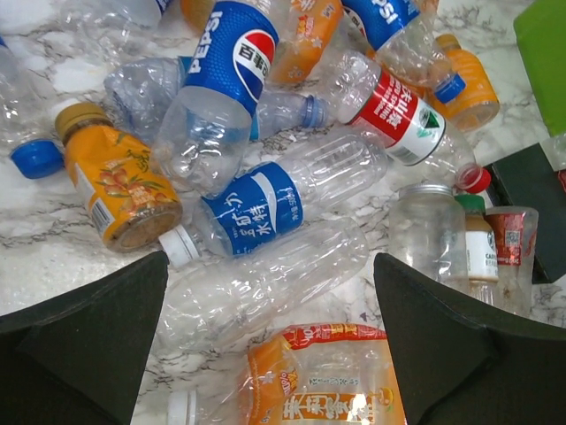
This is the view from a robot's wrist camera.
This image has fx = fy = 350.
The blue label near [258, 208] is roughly 6.6 cm across.
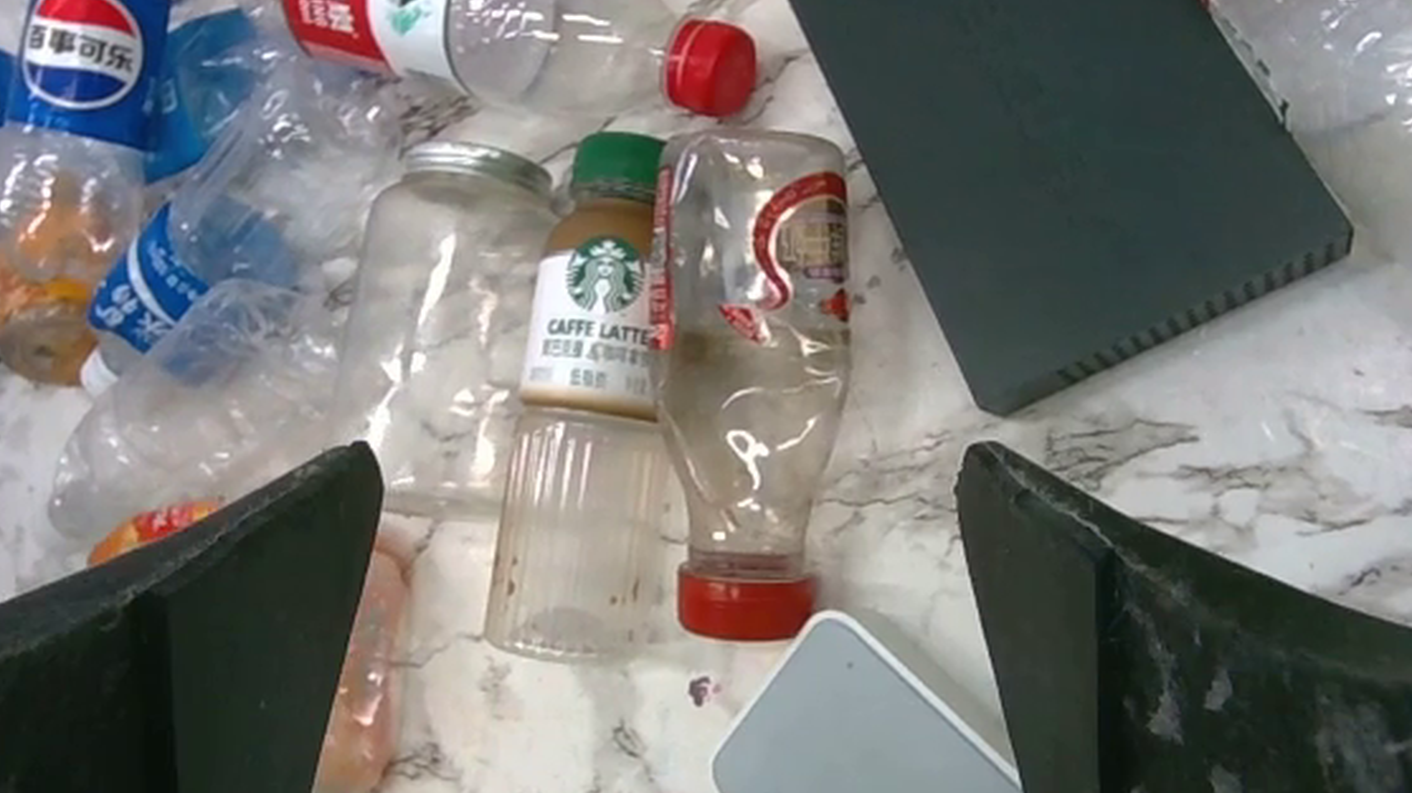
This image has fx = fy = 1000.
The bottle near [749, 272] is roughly 5.5 cm across.
